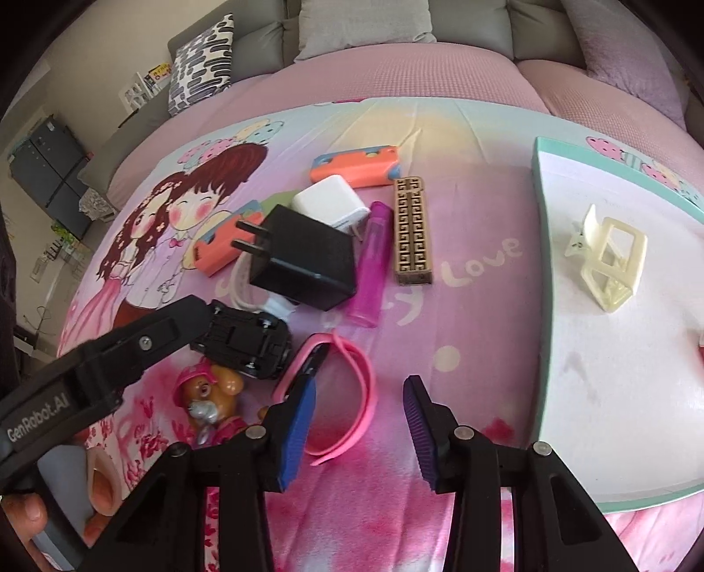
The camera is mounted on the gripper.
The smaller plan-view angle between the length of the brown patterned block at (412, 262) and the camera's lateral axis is 85 deg.
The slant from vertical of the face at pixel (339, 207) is 84 deg.
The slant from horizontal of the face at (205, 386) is 34 deg.
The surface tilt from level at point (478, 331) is 0 deg.
